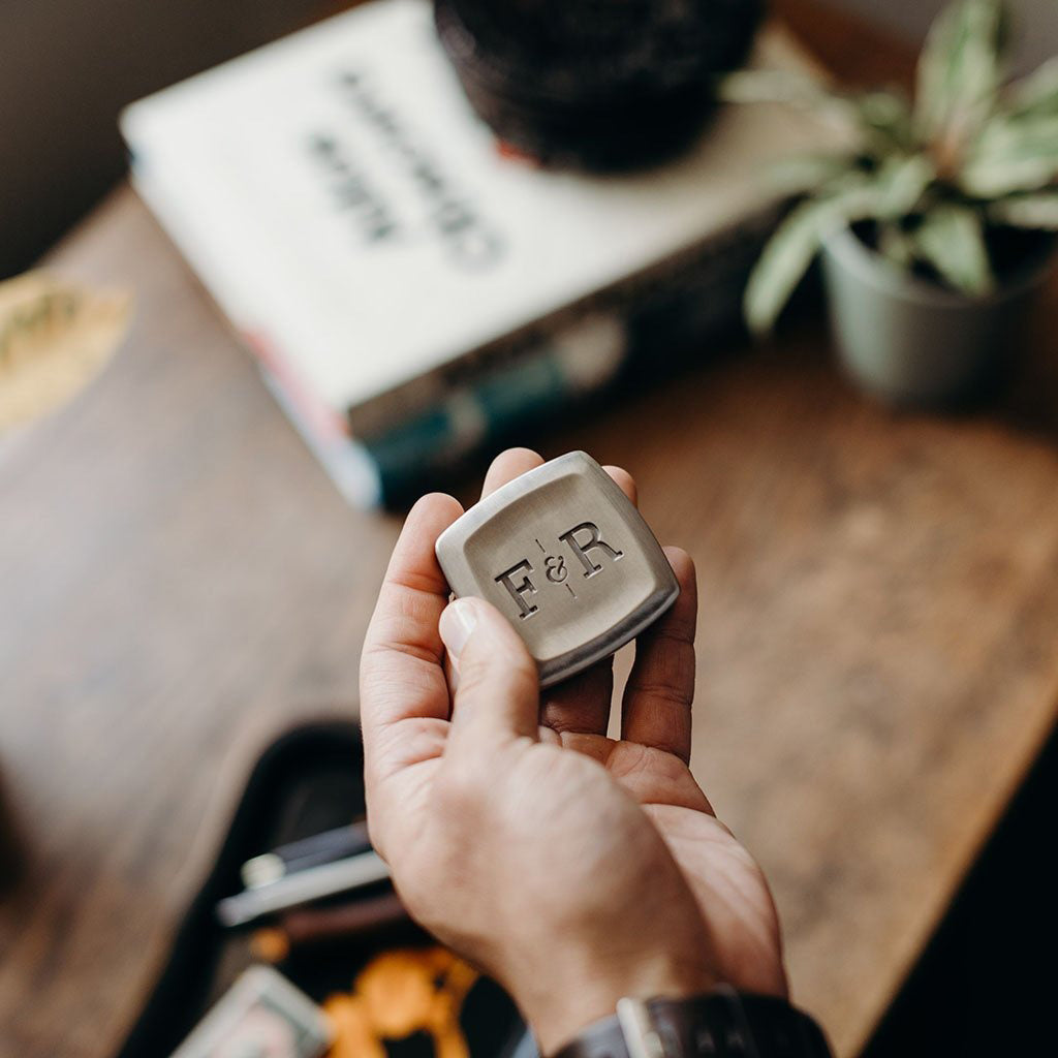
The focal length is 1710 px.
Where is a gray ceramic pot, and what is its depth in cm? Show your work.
Position in the image: (921, 327)
Edges: (828, 302), (1016, 348)
Apparent size = sqrt((1016 - 828)^2 + (348 - 302)^2) = 194 px
Physical size ≈ 7.6 cm
Distance from the camera = focal length * physical size / apparent size = 1710 * 7.6 / 194 = 67.0 cm
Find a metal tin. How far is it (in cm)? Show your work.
Position in the image: (562, 564)
Edges: (471, 509), (655, 619)
Apparent size = sqrt((655 - 471)^2 + (619 - 509)^2) = 214 px
Physical size ≈ 6.5 cm
Distance from the camera = focal length * physical size / apparent size = 1710 * 6.5 / 214 = 51.9 cm
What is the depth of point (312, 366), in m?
0.665
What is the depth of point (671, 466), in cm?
70.6
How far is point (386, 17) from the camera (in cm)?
78.4
